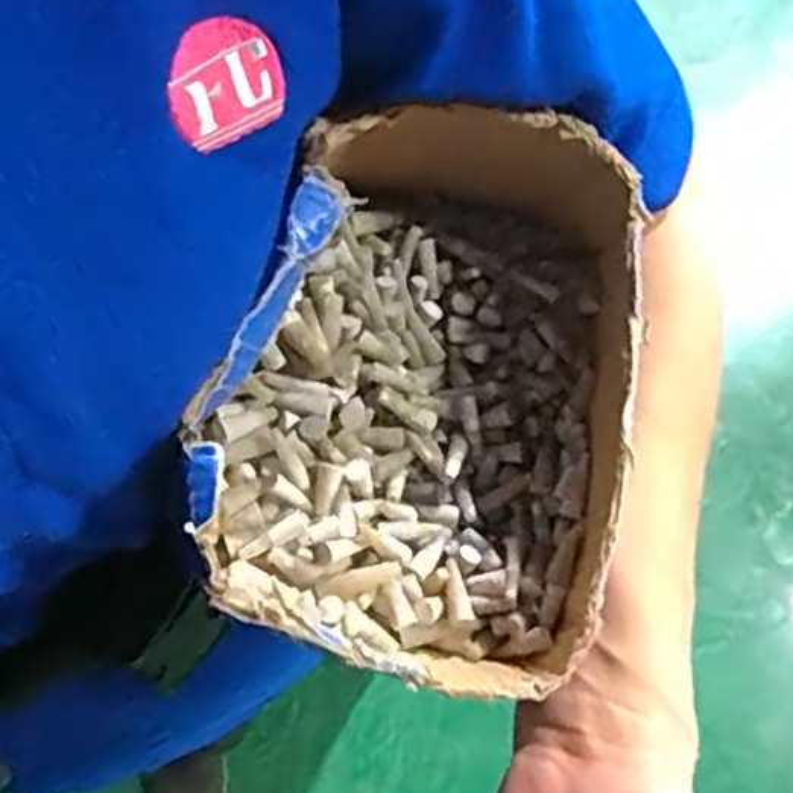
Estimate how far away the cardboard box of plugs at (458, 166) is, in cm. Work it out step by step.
Edge pixels: (421, 104), (421, 687)
Real size ≈ 17.8 cm
Apparent size = 687 - 104 = 583 px
Focal length ≈ 920 px
Depth = focal length * real size / apparent size = 920 * 17.8 / 583 = 28.1 cm
